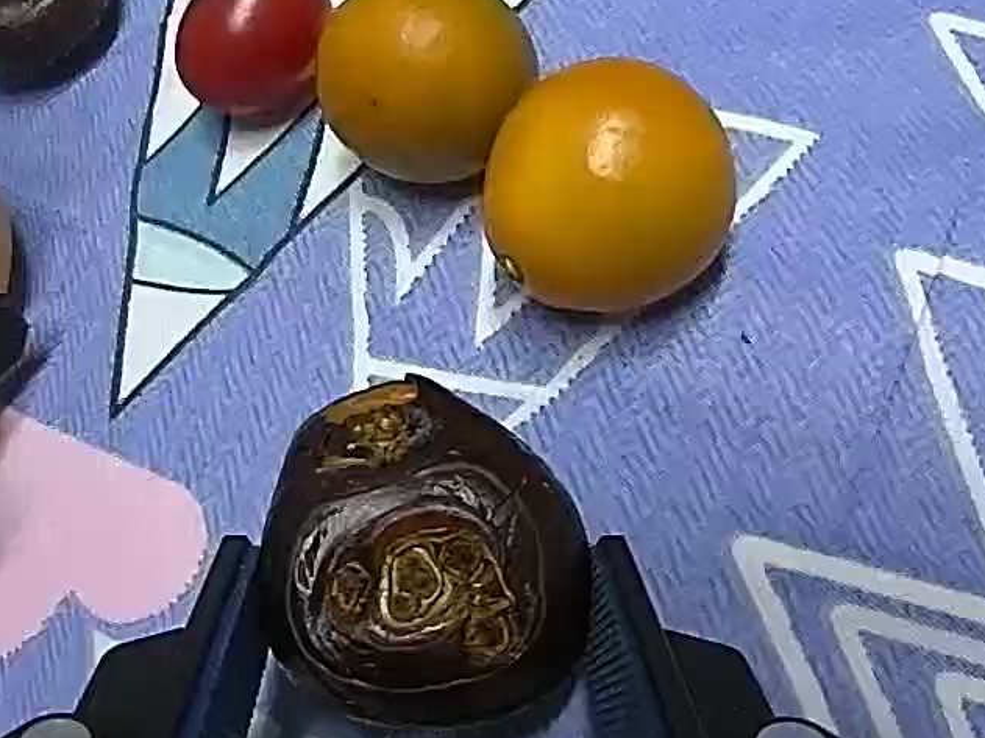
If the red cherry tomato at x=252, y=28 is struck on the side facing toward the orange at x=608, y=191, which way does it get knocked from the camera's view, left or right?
left
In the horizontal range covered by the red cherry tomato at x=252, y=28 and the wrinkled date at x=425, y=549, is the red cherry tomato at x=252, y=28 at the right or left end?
left
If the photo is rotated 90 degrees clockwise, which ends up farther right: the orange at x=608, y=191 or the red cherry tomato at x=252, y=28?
the red cherry tomato
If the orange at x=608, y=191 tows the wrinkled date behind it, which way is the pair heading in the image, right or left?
right
